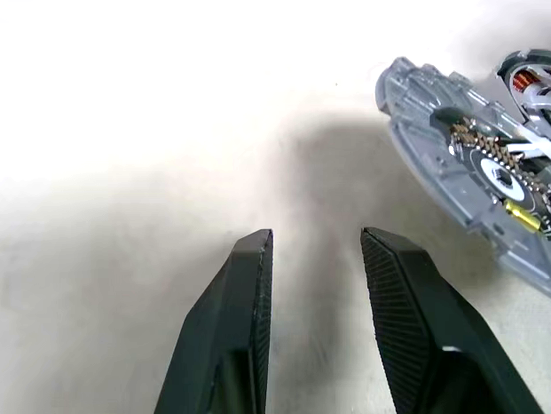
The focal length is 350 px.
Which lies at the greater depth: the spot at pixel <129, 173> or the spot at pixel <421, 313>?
The spot at pixel <129, 173>
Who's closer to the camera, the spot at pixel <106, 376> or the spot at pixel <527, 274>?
The spot at pixel <527, 274>
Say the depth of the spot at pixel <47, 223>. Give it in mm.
114 millimeters
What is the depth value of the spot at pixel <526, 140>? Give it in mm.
120 millimeters
